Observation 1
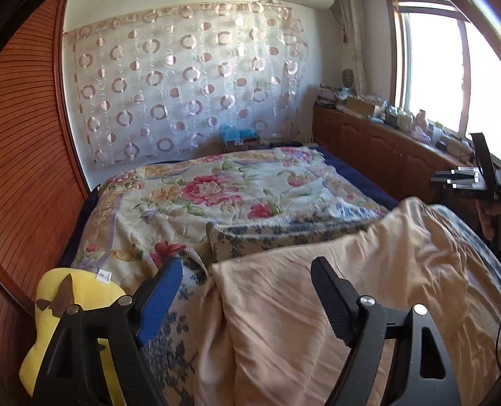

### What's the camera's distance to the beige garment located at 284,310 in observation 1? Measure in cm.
17.7

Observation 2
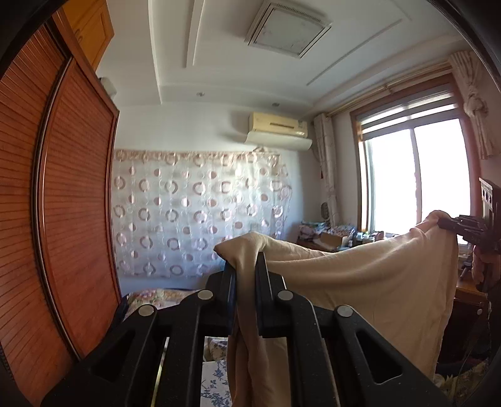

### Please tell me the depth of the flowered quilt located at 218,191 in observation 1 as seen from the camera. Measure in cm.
91.3

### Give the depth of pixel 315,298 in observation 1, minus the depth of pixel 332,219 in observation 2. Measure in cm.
-205.4

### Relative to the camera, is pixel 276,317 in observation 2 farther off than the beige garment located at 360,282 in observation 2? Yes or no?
no

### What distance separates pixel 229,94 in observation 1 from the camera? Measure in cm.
163.7

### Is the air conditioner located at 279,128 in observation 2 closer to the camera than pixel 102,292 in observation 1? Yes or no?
no

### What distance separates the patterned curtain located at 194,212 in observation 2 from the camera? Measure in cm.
207.7

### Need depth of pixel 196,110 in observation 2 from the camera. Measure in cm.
205.2

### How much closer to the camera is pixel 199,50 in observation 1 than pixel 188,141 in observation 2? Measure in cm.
71.3

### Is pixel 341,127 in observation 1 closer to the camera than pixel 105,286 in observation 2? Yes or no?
no

